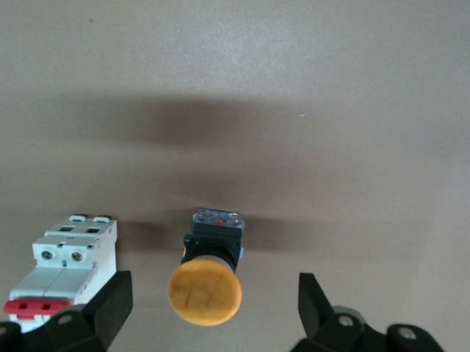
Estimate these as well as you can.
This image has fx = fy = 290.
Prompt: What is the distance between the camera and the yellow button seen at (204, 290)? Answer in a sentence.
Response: The estimated depth of the yellow button seen at (204, 290) from the camera is 0.143 m.

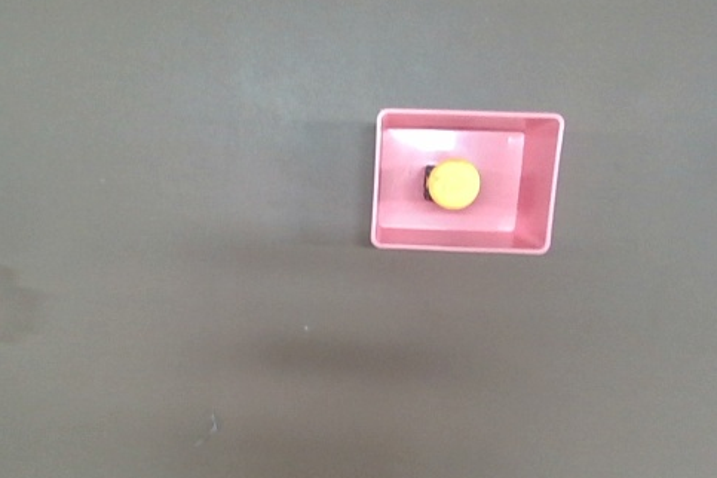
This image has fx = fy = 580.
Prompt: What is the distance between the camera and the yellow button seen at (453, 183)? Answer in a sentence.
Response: The estimated depth of the yellow button seen at (453, 183) from the camera is 0.443 m.

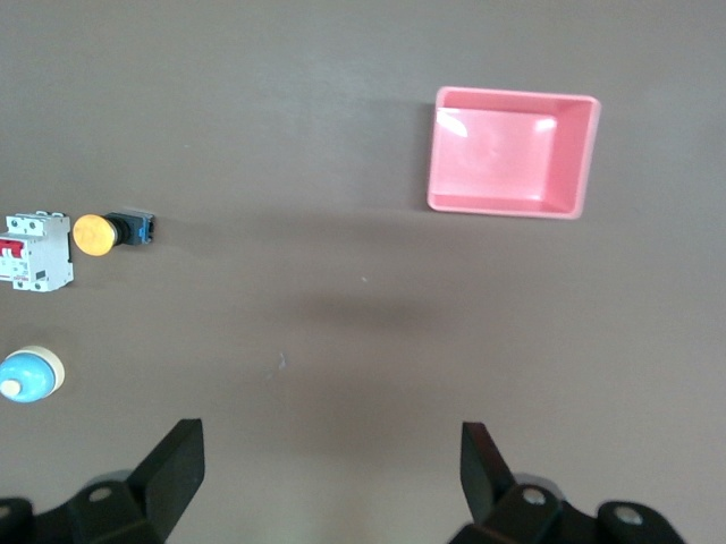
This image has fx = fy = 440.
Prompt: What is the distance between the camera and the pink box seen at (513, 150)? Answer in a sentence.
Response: The estimated depth of the pink box seen at (513, 150) from the camera is 0.468 m.

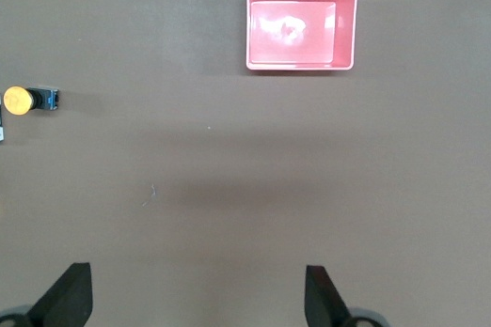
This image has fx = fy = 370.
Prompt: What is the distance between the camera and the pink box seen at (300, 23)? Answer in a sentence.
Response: The estimated depth of the pink box seen at (300, 23) from the camera is 0.545 m.

